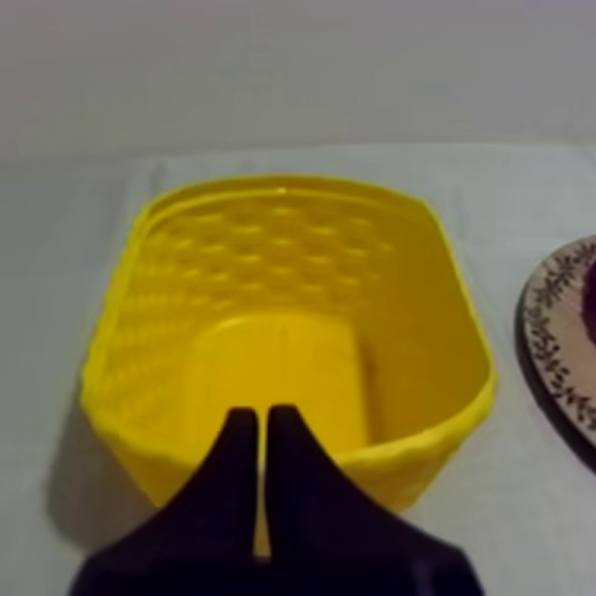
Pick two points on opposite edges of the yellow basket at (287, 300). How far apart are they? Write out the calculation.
True size ≈ 19.3 cm
Edges: (93, 337), (486, 348)
Apparent size = √((486 - 93)² + (348 - 337)²) = 393 px
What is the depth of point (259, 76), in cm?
64.1
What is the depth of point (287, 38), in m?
0.614
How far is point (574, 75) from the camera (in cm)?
63.7
